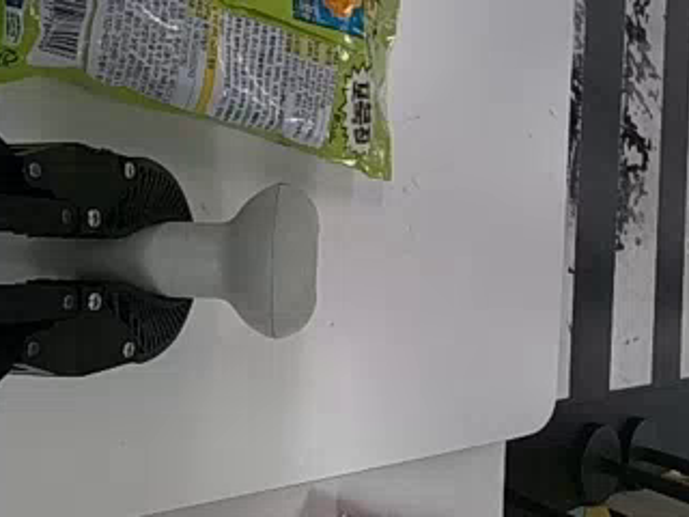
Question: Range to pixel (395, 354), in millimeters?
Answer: 356 mm from the camera.

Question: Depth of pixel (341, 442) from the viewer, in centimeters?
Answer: Close to 32.9 cm.

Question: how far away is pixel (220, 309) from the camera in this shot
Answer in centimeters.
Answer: The depth is 27.8 cm.

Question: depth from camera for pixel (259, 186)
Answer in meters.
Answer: 0.292 m from the camera.

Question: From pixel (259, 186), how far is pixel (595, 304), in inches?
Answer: About 80.0 in apart.

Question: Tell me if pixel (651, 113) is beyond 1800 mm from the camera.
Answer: Yes.

